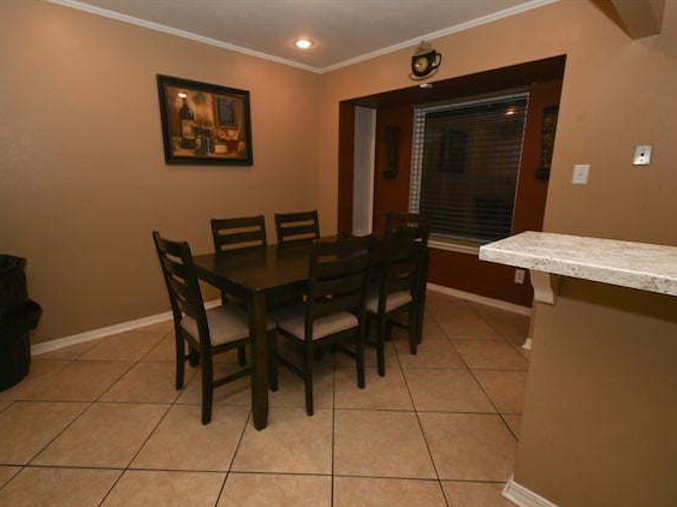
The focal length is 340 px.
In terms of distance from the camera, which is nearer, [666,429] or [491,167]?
[666,429]

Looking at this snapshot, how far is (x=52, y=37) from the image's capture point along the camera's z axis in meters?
2.09

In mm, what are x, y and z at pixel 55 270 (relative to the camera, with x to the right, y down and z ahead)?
(-2027, 124, 2309)

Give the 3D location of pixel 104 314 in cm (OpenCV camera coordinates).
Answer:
(-187, 48, 258)

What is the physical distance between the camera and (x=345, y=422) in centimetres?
178

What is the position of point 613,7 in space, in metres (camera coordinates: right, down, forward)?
(1.36, -1.22, 1.74)

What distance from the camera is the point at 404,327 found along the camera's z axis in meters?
2.47

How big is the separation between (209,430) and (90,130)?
2.20 m

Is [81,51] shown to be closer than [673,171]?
No

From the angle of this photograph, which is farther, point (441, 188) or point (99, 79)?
point (441, 188)

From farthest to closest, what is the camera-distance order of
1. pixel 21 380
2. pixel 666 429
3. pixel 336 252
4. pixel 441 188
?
1. pixel 441 188
2. pixel 21 380
3. pixel 336 252
4. pixel 666 429

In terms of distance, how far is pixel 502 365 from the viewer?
2369 millimetres

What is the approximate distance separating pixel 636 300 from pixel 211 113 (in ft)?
9.88

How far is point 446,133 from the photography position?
3608mm

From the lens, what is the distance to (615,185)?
6.66 feet

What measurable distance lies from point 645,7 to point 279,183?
9.10ft

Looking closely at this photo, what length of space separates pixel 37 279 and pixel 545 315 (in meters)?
3.00

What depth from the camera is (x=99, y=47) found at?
2276 mm

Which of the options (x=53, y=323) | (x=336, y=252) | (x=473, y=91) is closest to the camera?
(x=336, y=252)

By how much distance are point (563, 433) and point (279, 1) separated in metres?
2.72

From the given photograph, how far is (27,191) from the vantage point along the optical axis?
2.13 meters

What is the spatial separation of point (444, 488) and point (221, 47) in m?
3.42

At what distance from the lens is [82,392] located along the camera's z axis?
1923mm
